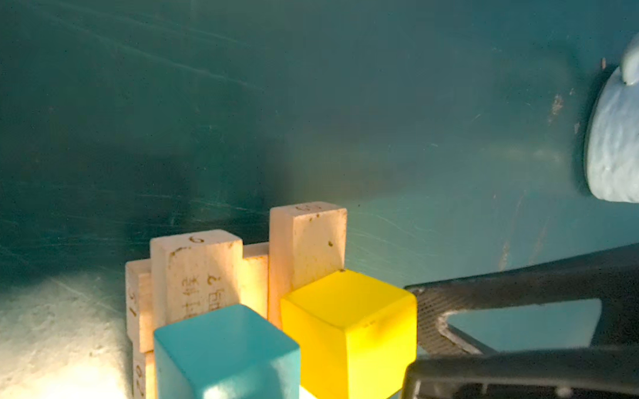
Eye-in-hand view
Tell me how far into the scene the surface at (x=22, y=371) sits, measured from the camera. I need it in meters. 0.101 m
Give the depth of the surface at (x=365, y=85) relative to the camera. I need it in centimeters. 18.3 cm
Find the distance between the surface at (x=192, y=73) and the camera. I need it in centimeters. 12.6 cm
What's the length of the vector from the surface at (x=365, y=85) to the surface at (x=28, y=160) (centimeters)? 13.7 cm
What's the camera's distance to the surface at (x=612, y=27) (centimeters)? 35.5 cm
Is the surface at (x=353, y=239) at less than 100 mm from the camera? No
